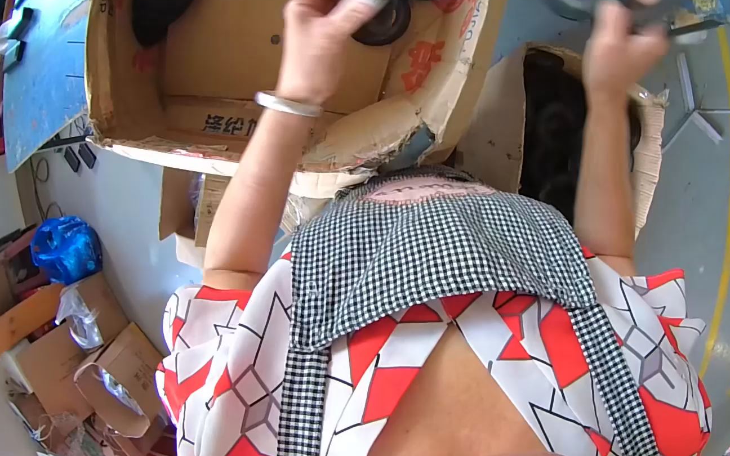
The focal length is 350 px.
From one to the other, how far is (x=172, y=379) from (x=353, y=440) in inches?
5.79

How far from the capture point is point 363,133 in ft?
1.531

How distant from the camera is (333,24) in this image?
232 millimetres

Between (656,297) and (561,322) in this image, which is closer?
(561,322)

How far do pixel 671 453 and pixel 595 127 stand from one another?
284 millimetres

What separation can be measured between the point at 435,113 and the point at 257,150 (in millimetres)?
227

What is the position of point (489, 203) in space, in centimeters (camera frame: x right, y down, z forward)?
(9.3, -1.9, 24.9)

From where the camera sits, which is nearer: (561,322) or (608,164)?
(561,322)

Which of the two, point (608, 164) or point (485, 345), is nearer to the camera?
point (485, 345)

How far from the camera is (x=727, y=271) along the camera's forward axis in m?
1.235

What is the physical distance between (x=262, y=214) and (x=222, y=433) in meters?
0.203

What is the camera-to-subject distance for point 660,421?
0.406 ft

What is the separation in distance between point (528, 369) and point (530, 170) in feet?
2.133

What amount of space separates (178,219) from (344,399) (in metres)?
1.237

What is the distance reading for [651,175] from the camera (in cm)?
58.2

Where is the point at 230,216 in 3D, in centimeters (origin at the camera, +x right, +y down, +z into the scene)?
(-13.0, -1.1, 31.9)

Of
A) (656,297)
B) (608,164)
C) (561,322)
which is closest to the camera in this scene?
(561,322)

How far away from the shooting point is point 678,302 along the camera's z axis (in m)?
0.200

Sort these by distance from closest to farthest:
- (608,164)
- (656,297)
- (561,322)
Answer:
(561,322), (656,297), (608,164)

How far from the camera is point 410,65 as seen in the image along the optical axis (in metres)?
0.574

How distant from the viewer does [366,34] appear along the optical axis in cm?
49.7

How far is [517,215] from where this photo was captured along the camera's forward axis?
237mm

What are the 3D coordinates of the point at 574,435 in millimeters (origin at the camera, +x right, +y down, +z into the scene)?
(106, 112, 136)
